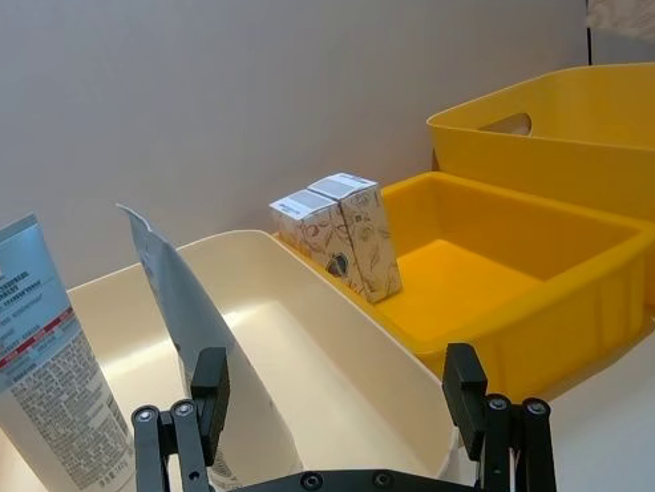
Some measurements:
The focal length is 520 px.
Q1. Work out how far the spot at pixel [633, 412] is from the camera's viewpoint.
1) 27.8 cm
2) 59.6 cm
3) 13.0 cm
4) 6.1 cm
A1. 1

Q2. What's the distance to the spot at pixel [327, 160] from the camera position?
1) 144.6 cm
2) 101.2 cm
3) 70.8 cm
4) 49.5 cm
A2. 4

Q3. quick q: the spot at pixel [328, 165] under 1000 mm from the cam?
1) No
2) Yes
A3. 2

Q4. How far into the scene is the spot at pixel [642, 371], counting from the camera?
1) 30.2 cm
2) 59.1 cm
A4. 1

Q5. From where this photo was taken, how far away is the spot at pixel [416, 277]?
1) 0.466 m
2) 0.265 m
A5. 1

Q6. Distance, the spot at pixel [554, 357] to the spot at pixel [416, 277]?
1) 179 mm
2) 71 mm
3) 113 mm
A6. 1

